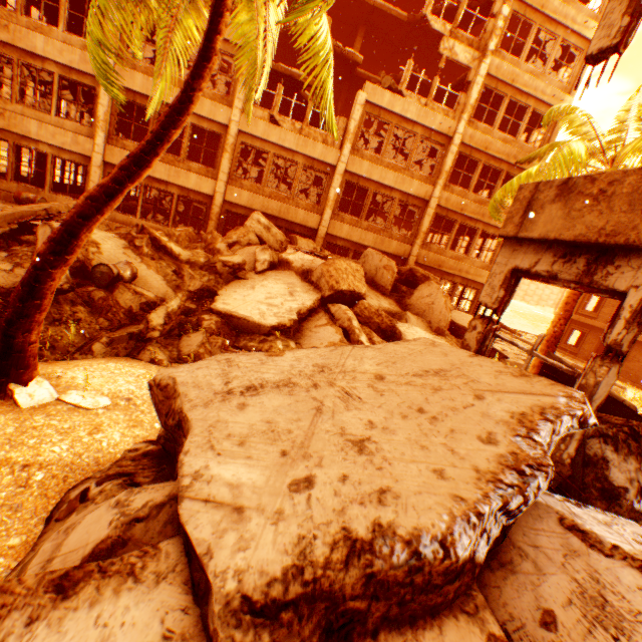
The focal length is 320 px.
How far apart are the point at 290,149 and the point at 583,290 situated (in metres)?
14.3

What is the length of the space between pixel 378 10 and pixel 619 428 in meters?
23.5

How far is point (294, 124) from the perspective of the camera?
14.4 m

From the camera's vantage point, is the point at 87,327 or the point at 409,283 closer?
the point at 87,327

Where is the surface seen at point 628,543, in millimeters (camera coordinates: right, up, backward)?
(1855, -1340, -1937)

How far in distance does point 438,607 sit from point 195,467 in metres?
1.34

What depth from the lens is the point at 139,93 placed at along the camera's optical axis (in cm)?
1321

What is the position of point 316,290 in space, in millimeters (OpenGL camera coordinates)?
(-147, 995, -10438)

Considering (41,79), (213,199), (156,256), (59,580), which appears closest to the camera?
(59,580)

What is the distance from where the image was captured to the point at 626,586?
1.75 m

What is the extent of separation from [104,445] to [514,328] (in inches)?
1573

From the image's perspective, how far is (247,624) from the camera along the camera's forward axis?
1206 mm

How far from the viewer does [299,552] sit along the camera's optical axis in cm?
134

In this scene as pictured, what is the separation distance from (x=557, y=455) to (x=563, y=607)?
1502 mm

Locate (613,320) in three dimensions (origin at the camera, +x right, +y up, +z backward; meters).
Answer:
(2.54, 0.00, -2.79)

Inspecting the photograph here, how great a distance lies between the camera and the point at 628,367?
22.2 m

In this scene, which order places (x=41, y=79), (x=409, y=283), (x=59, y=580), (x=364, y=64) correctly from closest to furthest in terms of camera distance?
(x=59, y=580) < (x=409, y=283) < (x=41, y=79) < (x=364, y=64)

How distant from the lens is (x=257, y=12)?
5.53 m

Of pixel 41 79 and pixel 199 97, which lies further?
pixel 41 79

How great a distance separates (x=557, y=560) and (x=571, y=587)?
137 mm

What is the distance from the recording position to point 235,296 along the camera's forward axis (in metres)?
9.23

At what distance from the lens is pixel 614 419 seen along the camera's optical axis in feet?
10.8

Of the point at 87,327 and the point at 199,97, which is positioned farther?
the point at 87,327
